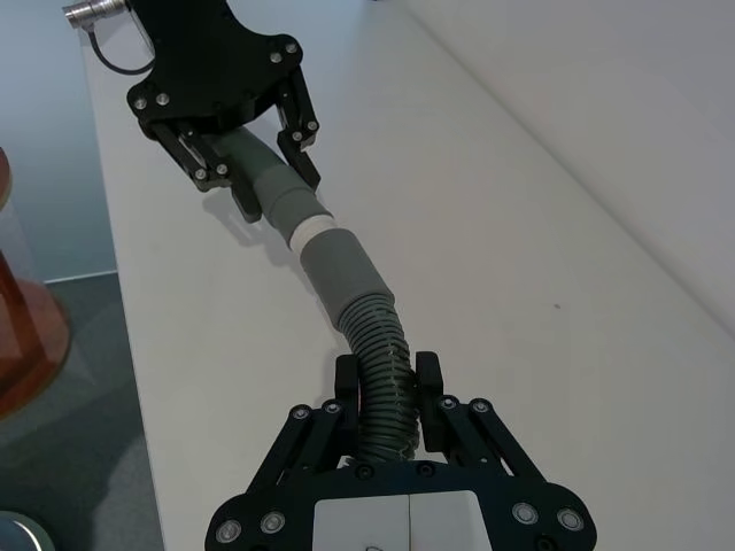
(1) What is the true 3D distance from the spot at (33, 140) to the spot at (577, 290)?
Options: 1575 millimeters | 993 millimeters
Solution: 993 millimeters
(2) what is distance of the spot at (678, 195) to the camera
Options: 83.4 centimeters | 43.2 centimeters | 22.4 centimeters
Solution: 43.2 centimeters
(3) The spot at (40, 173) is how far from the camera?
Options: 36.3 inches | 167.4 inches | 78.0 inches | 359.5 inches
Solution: 36.3 inches
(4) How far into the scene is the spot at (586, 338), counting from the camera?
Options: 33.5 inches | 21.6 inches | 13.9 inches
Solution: 13.9 inches
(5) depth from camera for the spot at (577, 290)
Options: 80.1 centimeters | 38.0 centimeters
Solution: 38.0 centimeters
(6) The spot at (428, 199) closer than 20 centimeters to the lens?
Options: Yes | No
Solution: No
